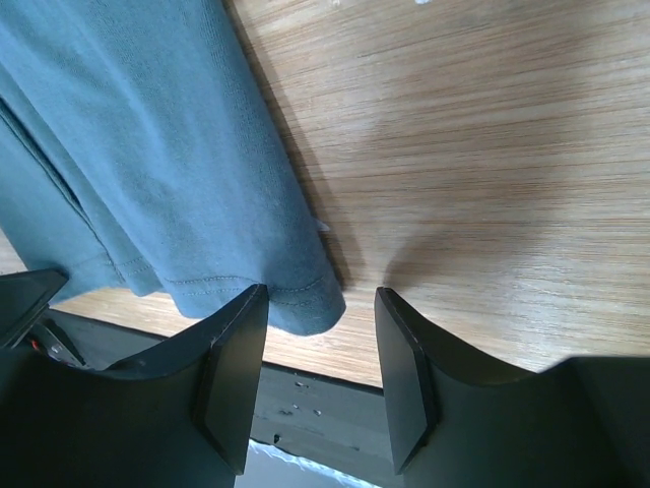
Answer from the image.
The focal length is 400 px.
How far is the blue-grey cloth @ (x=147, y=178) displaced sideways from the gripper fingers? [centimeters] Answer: left by 6.9
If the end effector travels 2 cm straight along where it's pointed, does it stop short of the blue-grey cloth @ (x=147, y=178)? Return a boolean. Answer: True
